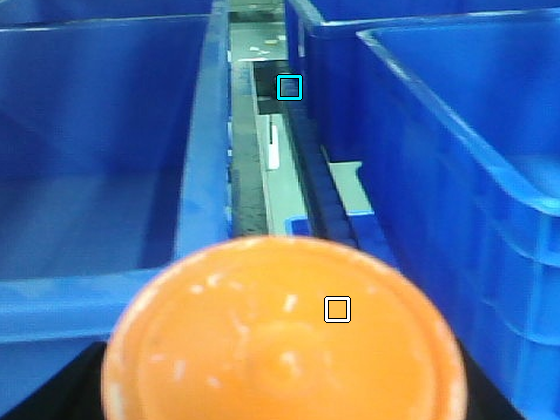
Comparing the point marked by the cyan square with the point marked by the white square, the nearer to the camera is the point marked by the white square.
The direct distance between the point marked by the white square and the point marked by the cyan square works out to 85 cm.
